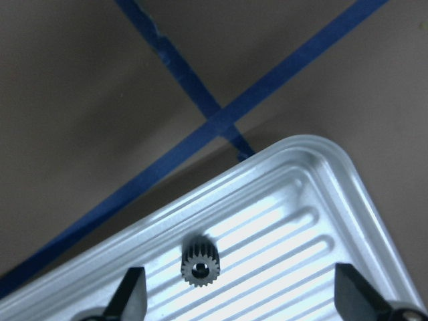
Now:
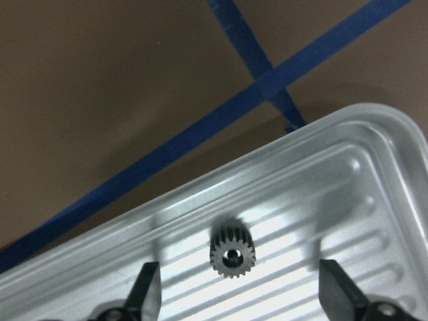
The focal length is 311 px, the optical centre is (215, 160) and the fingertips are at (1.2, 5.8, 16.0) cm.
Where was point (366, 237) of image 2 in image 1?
[315, 242]
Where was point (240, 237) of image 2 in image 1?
[205, 252]
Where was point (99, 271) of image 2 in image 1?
[87, 289]
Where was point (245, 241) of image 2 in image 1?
[210, 255]
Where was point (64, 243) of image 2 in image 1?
[54, 270]
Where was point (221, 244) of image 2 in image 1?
[189, 260]
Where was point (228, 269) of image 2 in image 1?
[197, 279]
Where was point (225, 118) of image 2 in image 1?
[184, 152]
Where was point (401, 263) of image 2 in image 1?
[347, 261]
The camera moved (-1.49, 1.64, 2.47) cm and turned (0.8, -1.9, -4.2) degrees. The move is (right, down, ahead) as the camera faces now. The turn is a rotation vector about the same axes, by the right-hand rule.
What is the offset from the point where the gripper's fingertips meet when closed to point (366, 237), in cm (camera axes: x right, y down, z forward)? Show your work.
In image 1: (315, 242)
Lens distortion: small
With the camera's turn undone = (315, 242) rotated by (-0.8, 1.9, 4.2) degrees = (320, 255)
Disparity in x = 320 - 366 = -46 px
Pixels from centre = 320 - 215 = 105 px
Depth = (focal length * move right - pixels from centre * move ahead) / disparity = (311 * (-1.49) - 105 * 2.47) / (-46) = (-463.39 - 259.35) / (-46) = -722.74 / (-46) = 15.7 cm
Right of the camera = (x - centre x) * depth / focal length = (366 - 215) * 15.7 / 311 = 7.6 cm
Down from the camera = (y - centre y) * depth / focal length = (237 - 160) * 15.7 / 311 = 3.9 cm
From the fingertips = (right, down, depth) - fingertips = (7.6, 3.9, 15.7) - (1.2, 5.8, 16.0) = (6.4, -1.9, -0.3) cm
Between the fingers? no
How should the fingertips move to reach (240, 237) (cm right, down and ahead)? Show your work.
In image 1: (205, 252)
Lens distortion: small
With the camera's turn undone = (205, 252) rotated by (-0.8, 1.9, 4.2) degrees = (208, 256)
Disparity in x = 208 - 240 = -32 px
Pixels from centre = 208 - 215 = -7 px
Depth = (focal length * move right - pixels from centre * move ahead) / disparity = (311 * (-1.49) - (-7) * 2.47) / (-32) = (-463.39 - (-17.29)) / (-32) = -446.1 / (-32) = 13.9 cm
Right of the camera = (x - centre x) * depth / focal length = (240 - 215) * 13.9 / 311 = 1.1 cm
Down from the camera = (y - centre y) * depth / focal length = (237 - 160) * 13.9 / 311 = 3.4 cm
From the fingertips = (right, down, depth) - fingertips = (1.1, 3.4, 13.9) - (1.2, 5.8, 16.0) = (-0.1, -2.4, -2.1) cm
Between the fingers? no
